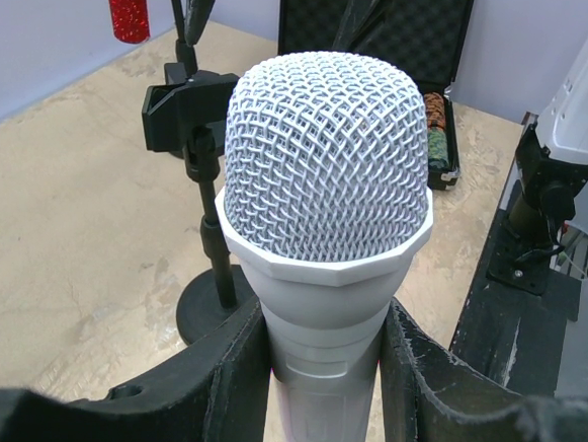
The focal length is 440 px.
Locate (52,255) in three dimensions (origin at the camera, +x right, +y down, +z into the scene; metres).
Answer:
(-0.274, 0.041, 0.533)

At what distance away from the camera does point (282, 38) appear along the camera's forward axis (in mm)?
739

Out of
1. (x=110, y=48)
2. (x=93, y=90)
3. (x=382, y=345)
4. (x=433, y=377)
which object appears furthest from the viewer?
(x=110, y=48)

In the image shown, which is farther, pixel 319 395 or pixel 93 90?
pixel 93 90

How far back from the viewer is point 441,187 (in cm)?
60.0

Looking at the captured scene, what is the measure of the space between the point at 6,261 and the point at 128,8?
31.3cm

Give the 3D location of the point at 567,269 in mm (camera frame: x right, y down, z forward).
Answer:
(347, 61, 509)

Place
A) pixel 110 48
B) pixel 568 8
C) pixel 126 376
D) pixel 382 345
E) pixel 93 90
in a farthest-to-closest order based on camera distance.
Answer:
1. pixel 110 48
2. pixel 93 90
3. pixel 568 8
4. pixel 126 376
5. pixel 382 345

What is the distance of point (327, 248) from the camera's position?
85 mm

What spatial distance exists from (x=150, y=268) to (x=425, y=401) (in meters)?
0.491

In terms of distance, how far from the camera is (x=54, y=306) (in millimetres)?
488

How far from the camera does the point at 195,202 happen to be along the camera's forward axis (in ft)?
1.939

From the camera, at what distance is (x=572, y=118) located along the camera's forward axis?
400 millimetres

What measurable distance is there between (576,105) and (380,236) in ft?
1.368

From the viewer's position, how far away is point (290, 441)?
0.148 meters

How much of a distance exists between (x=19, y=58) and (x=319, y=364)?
31.11 inches

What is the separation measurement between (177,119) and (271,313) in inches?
7.42

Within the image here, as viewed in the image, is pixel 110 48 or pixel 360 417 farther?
pixel 110 48

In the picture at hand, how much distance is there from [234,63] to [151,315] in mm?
531

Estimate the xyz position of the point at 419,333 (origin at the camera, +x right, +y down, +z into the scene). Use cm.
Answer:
(3.1, 2.7, 10.3)

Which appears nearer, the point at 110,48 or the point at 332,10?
the point at 332,10

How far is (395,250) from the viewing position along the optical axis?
87 mm

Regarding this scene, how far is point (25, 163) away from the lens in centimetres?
63.8
